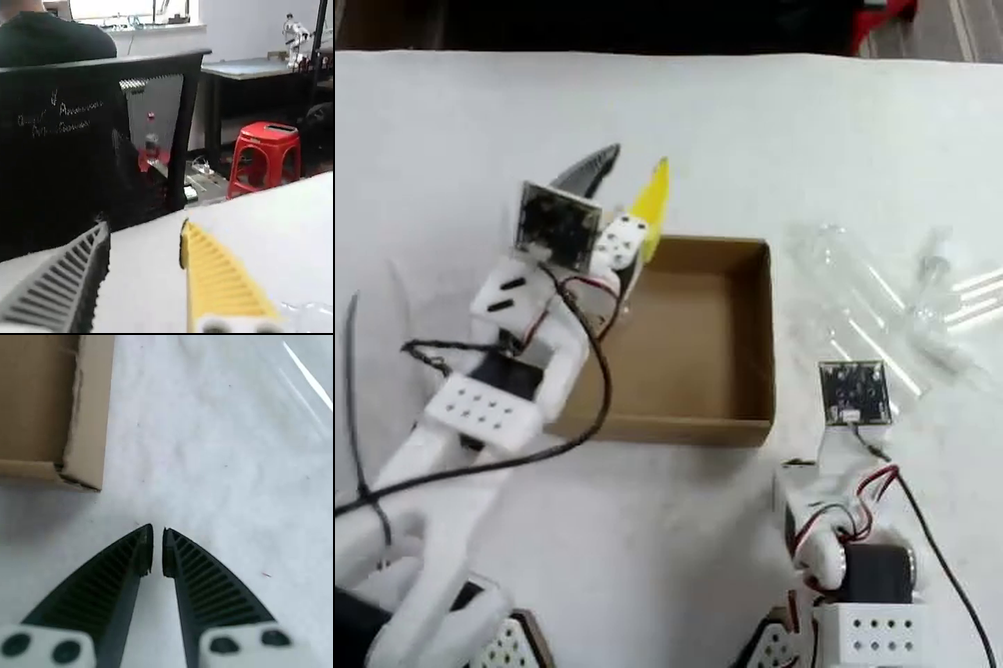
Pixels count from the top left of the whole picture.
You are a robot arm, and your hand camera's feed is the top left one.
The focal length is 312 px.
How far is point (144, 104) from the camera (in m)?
0.534
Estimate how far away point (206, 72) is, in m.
1.960
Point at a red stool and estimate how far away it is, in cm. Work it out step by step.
Pixel: (266, 156)
Edges: (233, 159), (300, 159)
Span in pixels = 300 − 233 = 67 px
Real span ≈ 34.7 cm
Depth = focal length × real span ÷ span in pixels = 312 × 34.7 ÷ 67 = 161.6 cm
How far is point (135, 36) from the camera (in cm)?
186.7
